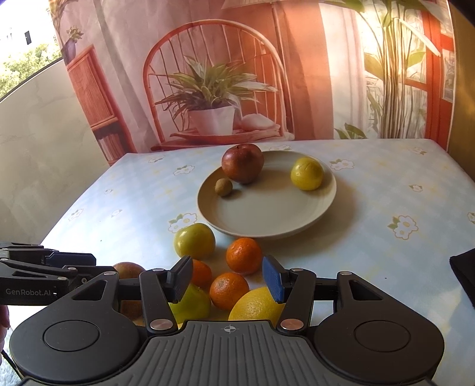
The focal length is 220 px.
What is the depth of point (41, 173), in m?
0.806
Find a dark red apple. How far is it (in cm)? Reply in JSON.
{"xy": [242, 167], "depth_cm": 32.5}
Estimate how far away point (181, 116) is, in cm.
62.3
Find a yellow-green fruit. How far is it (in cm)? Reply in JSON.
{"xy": [307, 174], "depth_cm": 28.5}
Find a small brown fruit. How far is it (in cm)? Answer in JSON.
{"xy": [223, 187], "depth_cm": 33.7}
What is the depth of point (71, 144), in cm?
86.8
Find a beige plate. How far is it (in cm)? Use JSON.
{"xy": [267, 214], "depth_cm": 29.5}
